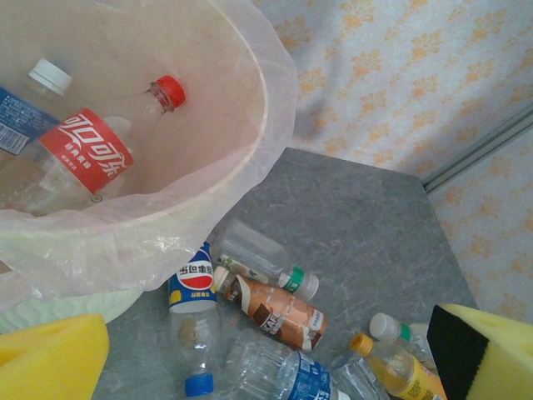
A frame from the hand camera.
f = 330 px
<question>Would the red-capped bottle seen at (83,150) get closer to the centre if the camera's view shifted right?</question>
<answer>No</answer>
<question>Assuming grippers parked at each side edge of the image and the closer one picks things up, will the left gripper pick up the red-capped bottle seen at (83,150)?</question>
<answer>Yes</answer>
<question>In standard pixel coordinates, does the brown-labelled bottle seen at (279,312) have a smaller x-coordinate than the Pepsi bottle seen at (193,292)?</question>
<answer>No</answer>
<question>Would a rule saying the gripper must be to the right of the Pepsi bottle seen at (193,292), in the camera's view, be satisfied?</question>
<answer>Yes</answer>
